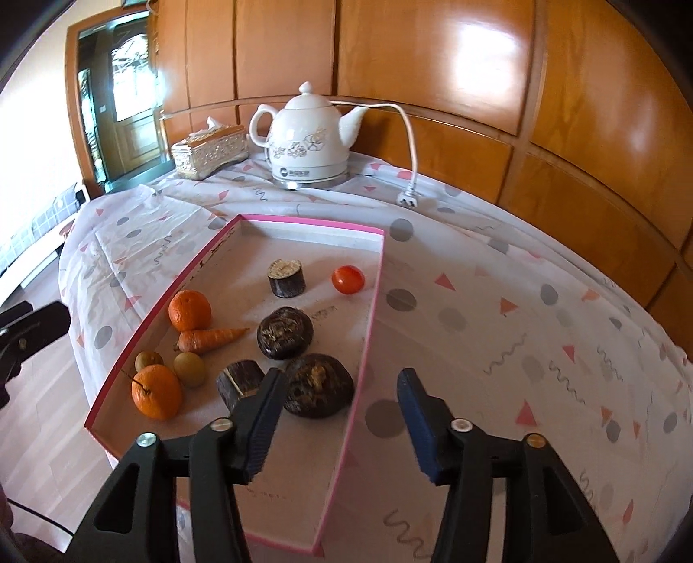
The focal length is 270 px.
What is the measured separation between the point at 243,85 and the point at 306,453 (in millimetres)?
871

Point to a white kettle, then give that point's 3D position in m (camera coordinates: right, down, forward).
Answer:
[310, 143], at (-0.049, -0.261, 0.381)

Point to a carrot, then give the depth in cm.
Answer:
(208, 340), 19.6 cm

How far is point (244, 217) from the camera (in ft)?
1.026

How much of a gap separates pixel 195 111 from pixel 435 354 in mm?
1159

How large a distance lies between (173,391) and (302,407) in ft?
0.308

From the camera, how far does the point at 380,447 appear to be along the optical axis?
6.40 inches

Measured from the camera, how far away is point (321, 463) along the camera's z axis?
15.0 centimetres

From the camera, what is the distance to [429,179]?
0.425 meters

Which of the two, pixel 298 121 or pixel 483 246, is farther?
pixel 298 121

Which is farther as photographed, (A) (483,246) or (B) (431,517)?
(A) (483,246)

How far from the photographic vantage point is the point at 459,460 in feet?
0.199

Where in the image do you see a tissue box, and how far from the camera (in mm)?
(210,150), 492 mm

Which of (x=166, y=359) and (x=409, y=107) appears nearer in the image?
(x=166, y=359)

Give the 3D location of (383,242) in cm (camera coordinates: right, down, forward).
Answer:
(4.5, -6.2, 27.1)

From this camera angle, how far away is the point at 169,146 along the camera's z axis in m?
1.035

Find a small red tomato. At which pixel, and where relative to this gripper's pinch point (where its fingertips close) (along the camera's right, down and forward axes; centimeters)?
[348,279], offset (0.6, -5.7, 11.5)

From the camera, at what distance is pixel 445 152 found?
395 millimetres

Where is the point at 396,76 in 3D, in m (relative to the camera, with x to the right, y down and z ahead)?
(0.103, -0.411, 0.346)

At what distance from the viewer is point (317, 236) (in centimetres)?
30.9

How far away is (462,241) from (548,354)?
176mm

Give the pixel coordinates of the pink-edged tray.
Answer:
[369,303]

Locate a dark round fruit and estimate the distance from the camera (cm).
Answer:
(318, 390), 16.1 cm
